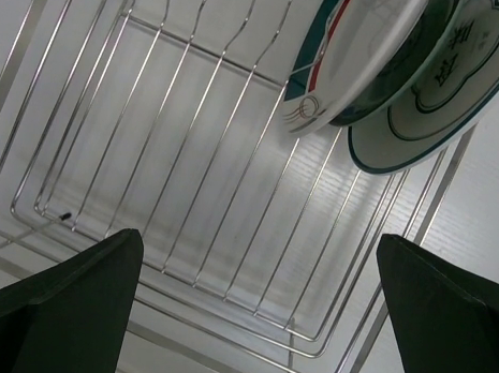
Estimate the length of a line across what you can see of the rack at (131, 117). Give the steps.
Physical size ≈ 42.4 cm
Opposite edges: (23, 24), (435, 213)
Size in pixels = sqrt((435 - 23)^2 + (213 - 24)^2) = 453 px
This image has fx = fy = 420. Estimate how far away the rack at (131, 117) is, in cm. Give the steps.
Distance = focal length * physical size / size in pixels = 420 * 42.4 / 453 = 39.3 cm
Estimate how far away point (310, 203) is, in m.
0.390
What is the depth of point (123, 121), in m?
0.395
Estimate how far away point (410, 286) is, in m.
0.116
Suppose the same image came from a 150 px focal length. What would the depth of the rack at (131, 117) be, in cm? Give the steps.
Distance = focal length * physical size / size in pixels = 150 * 42.4 / 453 = 14.0 cm
